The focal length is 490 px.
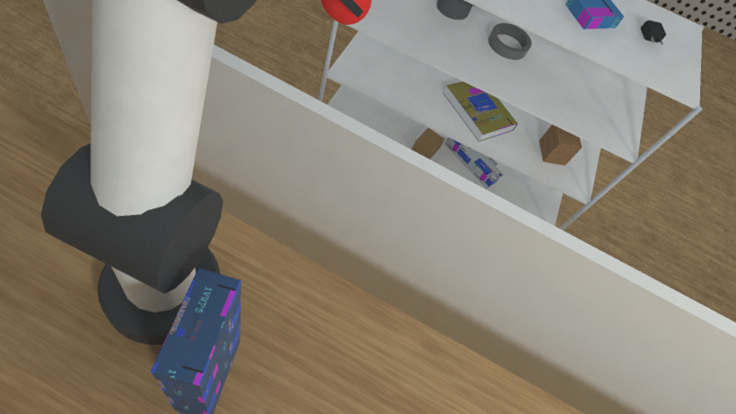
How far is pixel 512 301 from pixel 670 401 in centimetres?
27.8

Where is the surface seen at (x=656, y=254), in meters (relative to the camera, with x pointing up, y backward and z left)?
(-0.181, -1.864, -1.085)

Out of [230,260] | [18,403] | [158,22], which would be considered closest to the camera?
[158,22]

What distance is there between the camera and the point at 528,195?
1410 millimetres

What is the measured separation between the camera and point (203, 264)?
56.4 cm

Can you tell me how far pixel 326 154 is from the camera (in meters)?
0.661

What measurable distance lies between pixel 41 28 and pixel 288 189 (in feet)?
5.231

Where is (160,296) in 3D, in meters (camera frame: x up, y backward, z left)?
(-0.090, -0.493, 0.210)

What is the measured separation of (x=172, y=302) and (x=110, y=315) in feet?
0.214

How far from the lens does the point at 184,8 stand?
0.290m

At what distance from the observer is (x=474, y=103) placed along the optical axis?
1.263m

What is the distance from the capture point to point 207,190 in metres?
0.418

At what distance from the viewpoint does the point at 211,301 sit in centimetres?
39.9

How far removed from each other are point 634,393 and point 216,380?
2.091 ft

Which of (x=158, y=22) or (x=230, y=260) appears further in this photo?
(x=230, y=260)

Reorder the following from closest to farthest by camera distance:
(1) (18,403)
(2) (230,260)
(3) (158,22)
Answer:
(3) (158,22) → (1) (18,403) → (2) (230,260)

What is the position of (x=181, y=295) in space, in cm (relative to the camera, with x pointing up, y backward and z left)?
(-9.4, -52.0, 19.9)

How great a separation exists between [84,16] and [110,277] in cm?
38.5

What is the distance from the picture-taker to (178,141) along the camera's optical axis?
354 mm

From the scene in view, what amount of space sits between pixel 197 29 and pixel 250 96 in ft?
1.116

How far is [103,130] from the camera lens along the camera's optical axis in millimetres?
337
